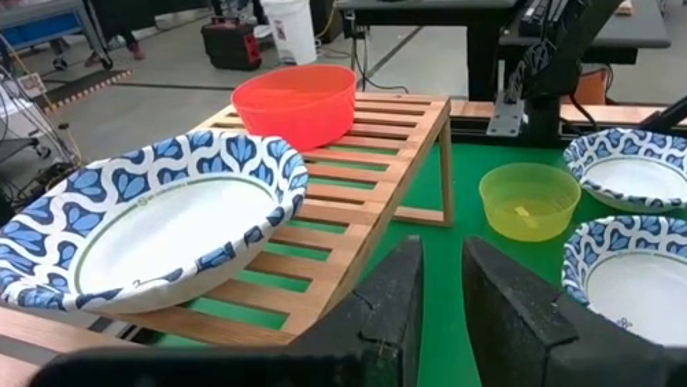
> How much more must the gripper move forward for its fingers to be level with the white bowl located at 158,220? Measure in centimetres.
18.3 centimetres
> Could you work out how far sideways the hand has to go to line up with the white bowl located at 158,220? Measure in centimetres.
Left: 18.1 centimetres
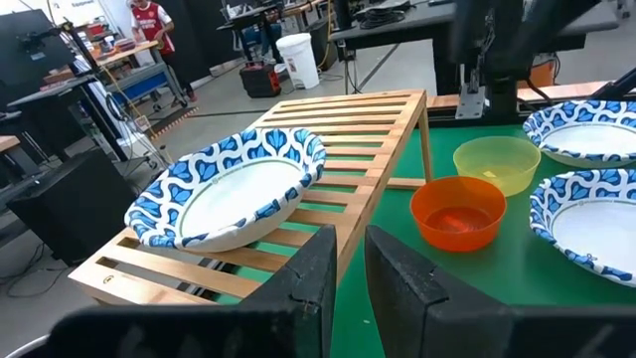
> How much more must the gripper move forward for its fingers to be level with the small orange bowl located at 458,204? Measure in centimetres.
34.1 centimetres
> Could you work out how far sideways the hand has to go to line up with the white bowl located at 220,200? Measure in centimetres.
Left: 11.2 centimetres
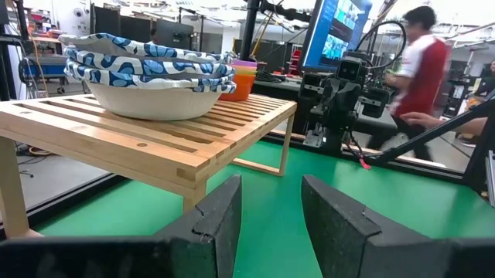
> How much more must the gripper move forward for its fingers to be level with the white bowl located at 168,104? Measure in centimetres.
13.2 centimetres
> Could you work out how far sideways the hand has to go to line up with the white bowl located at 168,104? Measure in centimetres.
Left: 8.5 centimetres
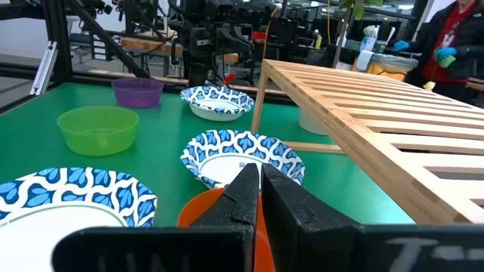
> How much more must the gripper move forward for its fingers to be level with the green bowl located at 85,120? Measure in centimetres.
31.4 centimetres
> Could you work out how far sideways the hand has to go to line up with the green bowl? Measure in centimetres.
Left: 28.8 centimetres
